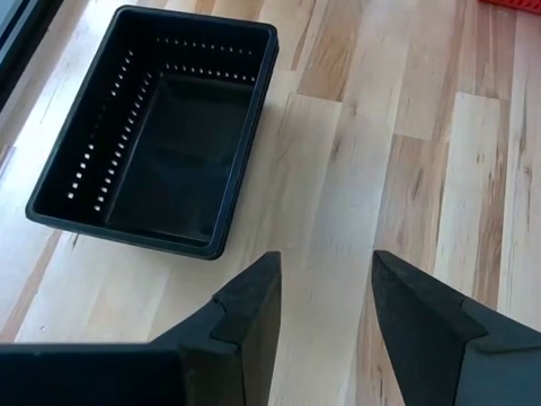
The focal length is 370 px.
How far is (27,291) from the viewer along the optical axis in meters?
0.268

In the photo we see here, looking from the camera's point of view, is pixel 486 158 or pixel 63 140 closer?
pixel 63 140

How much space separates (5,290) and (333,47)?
1.029 ft

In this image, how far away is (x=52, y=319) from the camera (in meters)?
0.259

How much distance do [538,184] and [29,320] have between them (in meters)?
0.374

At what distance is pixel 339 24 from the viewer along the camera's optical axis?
32.0cm

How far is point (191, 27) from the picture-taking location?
25.7cm

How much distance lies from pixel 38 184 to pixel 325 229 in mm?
181

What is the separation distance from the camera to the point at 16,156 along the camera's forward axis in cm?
30.6

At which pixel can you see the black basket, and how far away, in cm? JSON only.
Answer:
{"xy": [174, 147], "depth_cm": 28.8}

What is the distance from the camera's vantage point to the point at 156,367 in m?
0.035

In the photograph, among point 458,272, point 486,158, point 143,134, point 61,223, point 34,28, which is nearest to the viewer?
point 61,223

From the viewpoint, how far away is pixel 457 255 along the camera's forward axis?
0.797 ft

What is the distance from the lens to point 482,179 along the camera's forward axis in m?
0.259

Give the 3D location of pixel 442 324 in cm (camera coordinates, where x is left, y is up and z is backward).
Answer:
(-3.2, -2.2, -6.4)

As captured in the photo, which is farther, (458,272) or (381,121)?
(381,121)

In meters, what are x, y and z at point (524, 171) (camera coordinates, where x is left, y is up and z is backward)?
(-0.190, 0.023, -0.257)

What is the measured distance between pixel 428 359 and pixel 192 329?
0.151ft
